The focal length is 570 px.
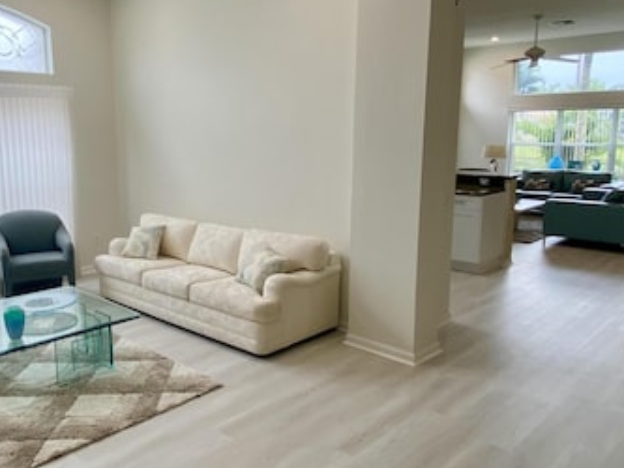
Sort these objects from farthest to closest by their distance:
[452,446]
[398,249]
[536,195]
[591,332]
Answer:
[536,195], [591,332], [398,249], [452,446]

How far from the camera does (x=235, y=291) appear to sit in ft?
14.1

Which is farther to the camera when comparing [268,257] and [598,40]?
[598,40]

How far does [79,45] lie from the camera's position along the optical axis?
234 inches

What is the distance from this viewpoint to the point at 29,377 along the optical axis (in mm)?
3590

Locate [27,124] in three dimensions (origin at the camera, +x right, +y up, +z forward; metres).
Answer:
(-2.96, 1.14, 5.58)

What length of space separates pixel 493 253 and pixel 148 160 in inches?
163

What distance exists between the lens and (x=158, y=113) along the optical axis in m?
5.98

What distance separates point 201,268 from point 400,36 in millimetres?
2528

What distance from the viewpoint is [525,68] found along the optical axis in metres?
12.5

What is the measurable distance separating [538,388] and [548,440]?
2.20 ft

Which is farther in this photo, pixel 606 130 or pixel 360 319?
pixel 606 130

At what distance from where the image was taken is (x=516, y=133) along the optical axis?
12809 mm

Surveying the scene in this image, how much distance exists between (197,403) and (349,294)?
1548 millimetres

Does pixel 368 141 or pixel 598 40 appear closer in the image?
pixel 368 141

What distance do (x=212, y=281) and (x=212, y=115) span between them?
70.4 inches

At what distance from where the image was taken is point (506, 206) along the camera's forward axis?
730 cm

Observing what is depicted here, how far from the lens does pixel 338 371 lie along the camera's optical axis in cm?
397

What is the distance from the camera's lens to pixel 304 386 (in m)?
3.71

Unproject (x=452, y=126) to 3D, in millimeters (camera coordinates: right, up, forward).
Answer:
(989, 784, 4326)

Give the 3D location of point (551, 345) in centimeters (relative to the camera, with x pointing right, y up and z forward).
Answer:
(177, -84, 464)

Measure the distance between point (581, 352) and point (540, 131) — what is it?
9026 millimetres

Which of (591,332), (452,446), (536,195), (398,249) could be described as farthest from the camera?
(536,195)
